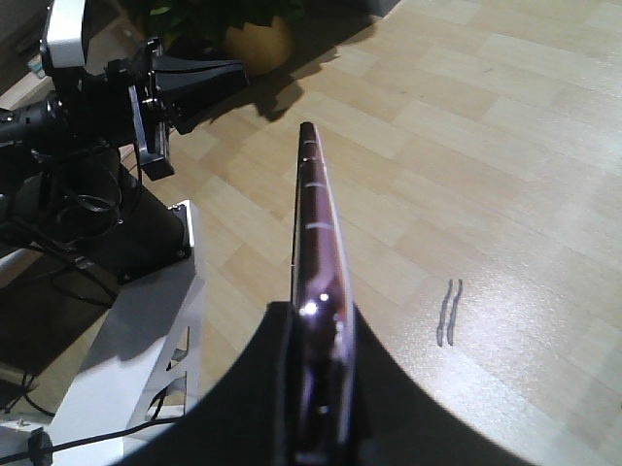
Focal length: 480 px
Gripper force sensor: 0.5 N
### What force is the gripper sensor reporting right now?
0.5 N

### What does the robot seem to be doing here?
It seems to be working over a light wood surface, but the exact task isn't clear.

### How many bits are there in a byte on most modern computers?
Eight bits

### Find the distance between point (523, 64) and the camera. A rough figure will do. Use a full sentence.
Seen from the camera, point (523, 64) lies at a depth of 1559 millimetres.

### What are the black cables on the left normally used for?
Carrying power or data

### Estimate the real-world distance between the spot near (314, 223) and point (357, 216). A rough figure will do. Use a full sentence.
The 3D distance between the spot near (314, 223) and point (357, 216) comes to 1338 millimetres.

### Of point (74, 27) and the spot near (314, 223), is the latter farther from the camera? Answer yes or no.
no

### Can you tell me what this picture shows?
A glossy dark purple shape rises up the middle over a light wood surface with two thin grey pieces on it, with black machinery, cables and a white bracket on the left.

